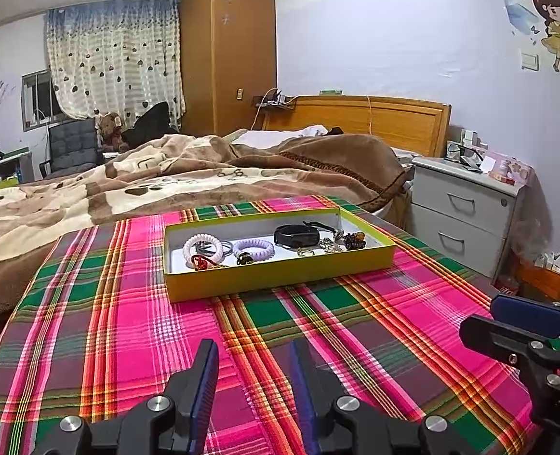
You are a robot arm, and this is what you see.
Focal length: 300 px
<question>What's the range from the camera to the brown blanket seen at (211, 165)?
1) 0.43 metres
2) 2.16 metres
3) 0.74 metres
4) 1.26 metres</question>
<answer>4)</answer>
<question>What's the range from the camera to the plaid tablecloth seen at (144, 319)?
1) 0.26 metres
2) 0.52 metres</question>
<answer>1)</answer>
<question>What's the range from the camera to the spot at pixel (10, 176)?
1) 1.56 metres
2) 2.94 metres</question>
<answer>1)</answer>
